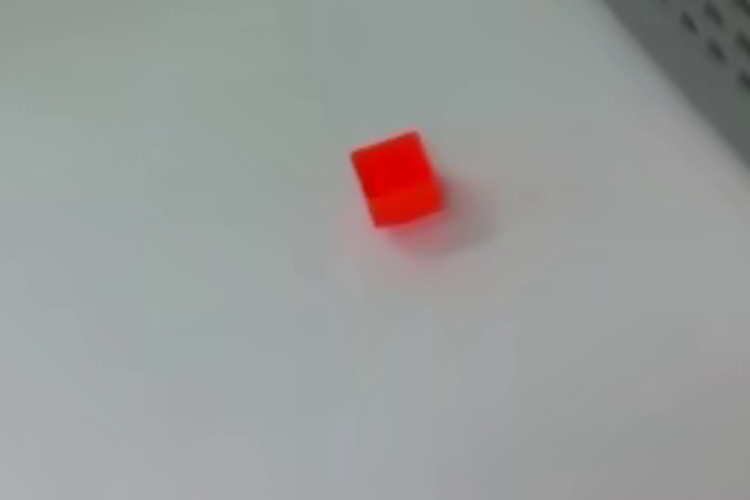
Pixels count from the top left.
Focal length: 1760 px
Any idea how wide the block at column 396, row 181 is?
1.7 centimeters
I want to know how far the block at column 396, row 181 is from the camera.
The block at column 396, row 181 sits about 37.5 centimeters away.
